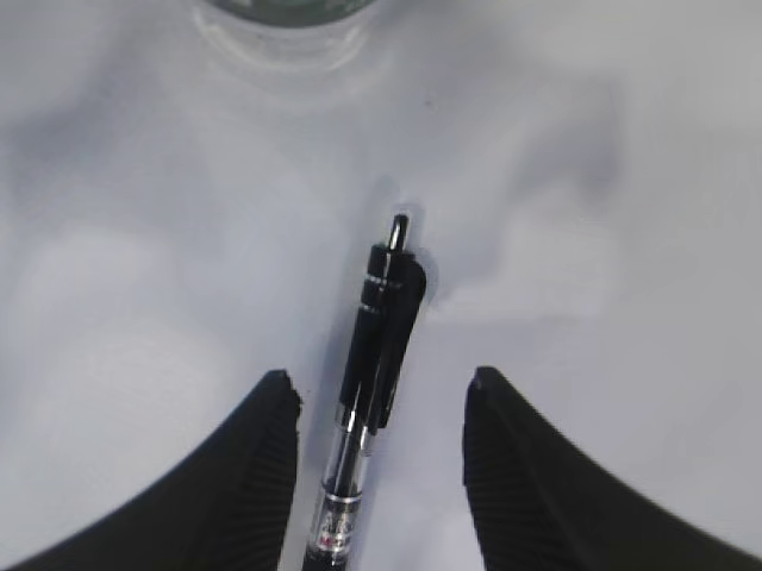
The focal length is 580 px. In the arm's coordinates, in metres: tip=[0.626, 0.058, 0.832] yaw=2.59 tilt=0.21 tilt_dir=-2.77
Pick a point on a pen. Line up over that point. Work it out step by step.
Pen: at (372, 394)
Going straight down, the gripper lands at: (359, 327)
Gap right in the picture: about 0.003 m
Gap up in the picture: about -0.018 m
Picture right, in the arm's axes = (cos(yaw), sin(yaw)) = (cos(2.59), sin(2.59)) = (-0.852, 0.524)
Picture up, in the arm's axes = (-sin(yaw), cos(yaw)) = (-0.524, -0.852)
Move = gap right * picture right + gap up * picture up = 0.003 * (-0.852, 0.524) + (-0.018) * (-0.524, -0.852) = (0.007, 0.017) m
Target = tip + move = (0.626, 0.058) + (0.007, 0.017) = (0.633, 0.075) m
Distance to move = sqrt(0.007^2 + 0.017^2) = 0.018 m
Lined up before the move (within 0.02 m)? 0.018 < 0.02, so yes
